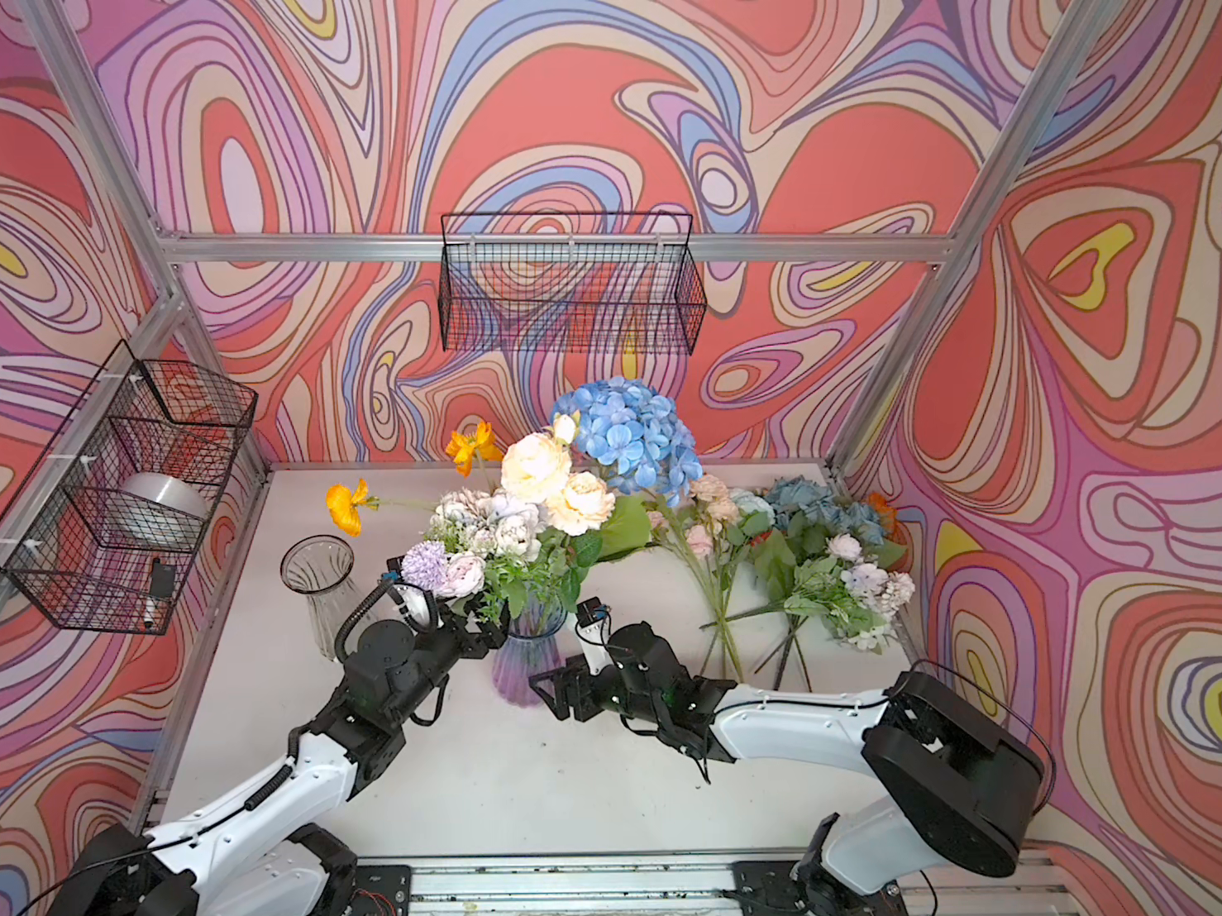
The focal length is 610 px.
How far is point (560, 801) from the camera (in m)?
0.824
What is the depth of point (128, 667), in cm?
85.4
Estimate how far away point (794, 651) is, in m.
0.957
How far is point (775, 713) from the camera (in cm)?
57.8
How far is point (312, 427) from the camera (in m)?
1.205
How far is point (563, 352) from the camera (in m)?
1.106
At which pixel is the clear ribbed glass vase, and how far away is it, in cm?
(321, 565), 85.2 cm
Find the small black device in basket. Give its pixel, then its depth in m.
(164, 574), 0.746 m
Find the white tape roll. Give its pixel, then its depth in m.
(163, 489), 0.755 m
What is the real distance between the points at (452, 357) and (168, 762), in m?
0.790
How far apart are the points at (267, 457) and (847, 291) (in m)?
1.129
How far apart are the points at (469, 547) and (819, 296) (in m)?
0.775
